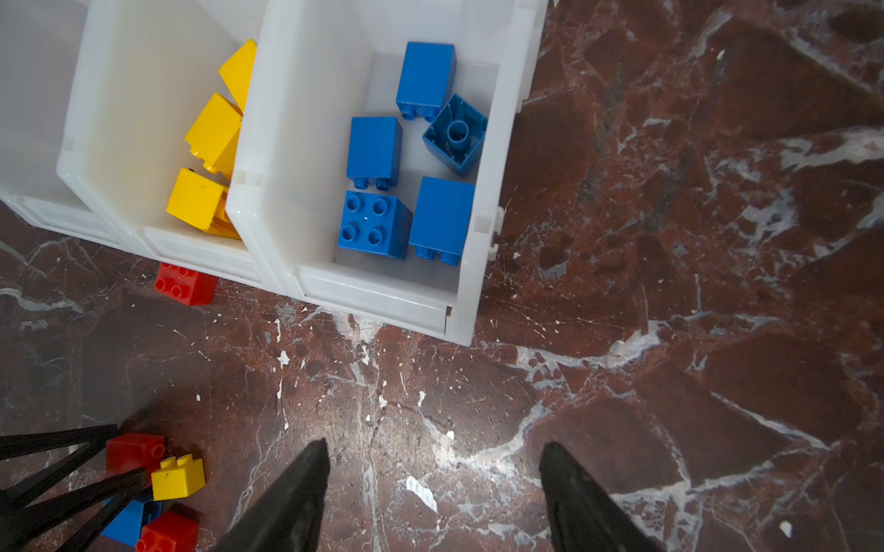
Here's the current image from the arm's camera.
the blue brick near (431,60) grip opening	3.5 cm.
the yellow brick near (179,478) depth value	23.1 cm.
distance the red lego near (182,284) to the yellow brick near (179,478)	13.5 cm.
